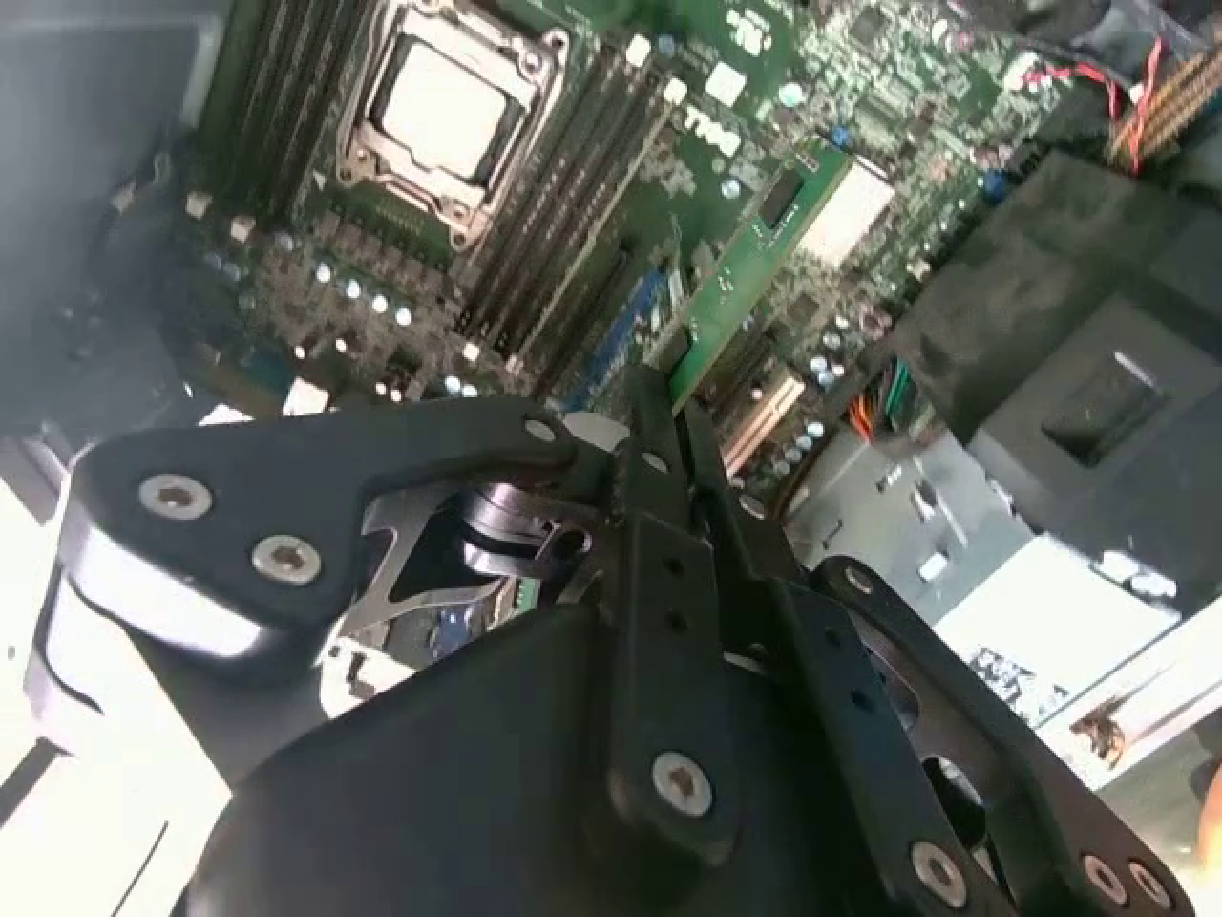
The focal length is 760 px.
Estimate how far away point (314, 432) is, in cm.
9.2
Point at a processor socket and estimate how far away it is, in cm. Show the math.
Location: (451, 104)
Edge pixels: (356, 91), (531, 146)
Apparent size = sqrt((531 - 356)^2 + (146 - 91)^2) = 183 px
Physical size ≈ 7.5 cm
Depth = focal length * physical size / apparent size = 760 * 7.5 / 183 = 31.1 cm
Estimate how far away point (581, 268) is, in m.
0.351
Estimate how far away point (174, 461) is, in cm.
7.8
